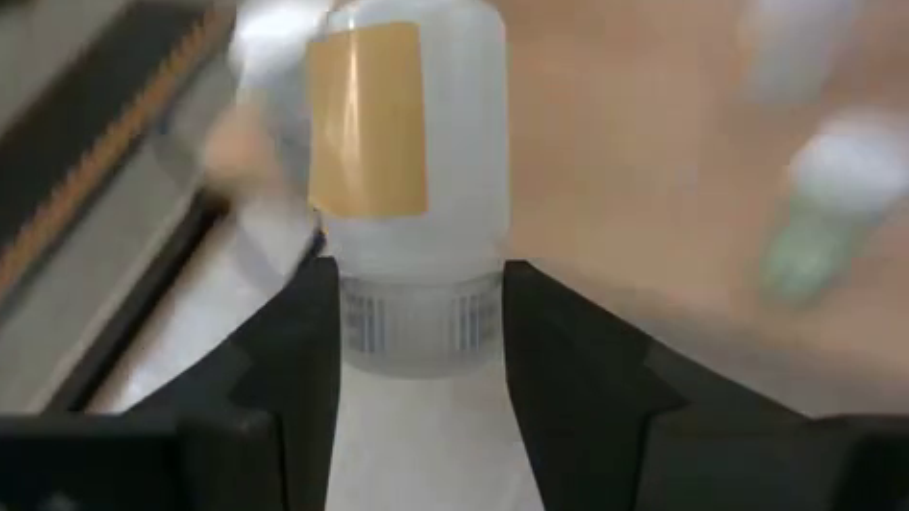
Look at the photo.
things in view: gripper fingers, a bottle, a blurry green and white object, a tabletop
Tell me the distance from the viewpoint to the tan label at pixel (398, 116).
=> around 10.0 centimetres
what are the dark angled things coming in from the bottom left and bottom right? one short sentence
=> they're the fingers of a gripper.
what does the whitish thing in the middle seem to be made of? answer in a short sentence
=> it looks like it's made of plastic.
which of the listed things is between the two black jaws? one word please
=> bottle
